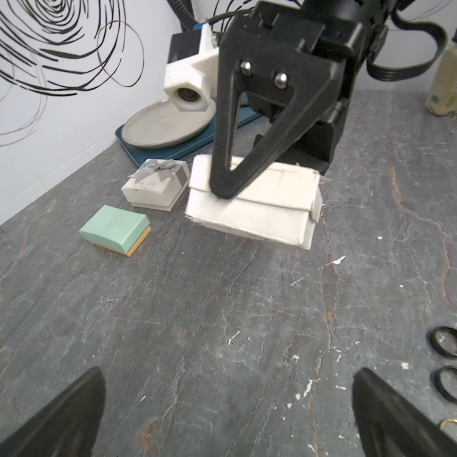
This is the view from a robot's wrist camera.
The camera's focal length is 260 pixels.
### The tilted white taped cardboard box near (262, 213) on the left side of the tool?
no

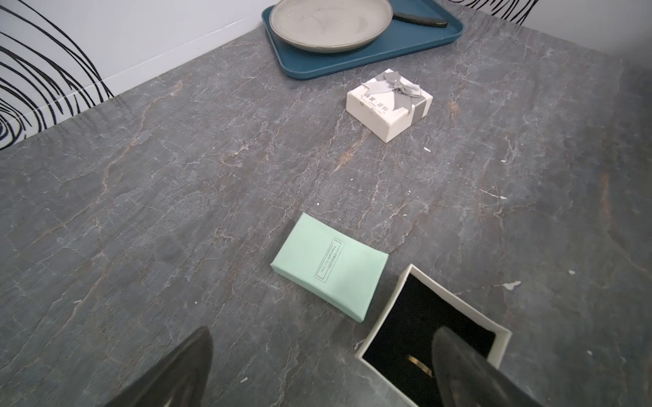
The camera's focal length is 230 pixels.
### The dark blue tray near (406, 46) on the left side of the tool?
no

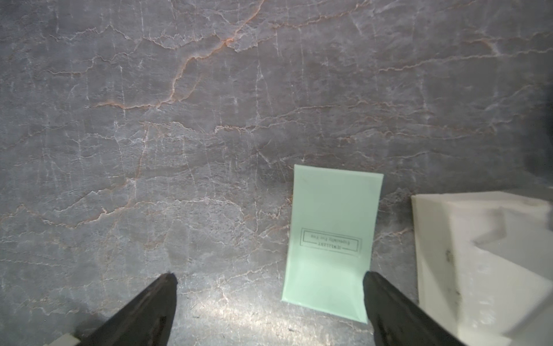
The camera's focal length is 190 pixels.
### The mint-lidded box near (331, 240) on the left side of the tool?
no

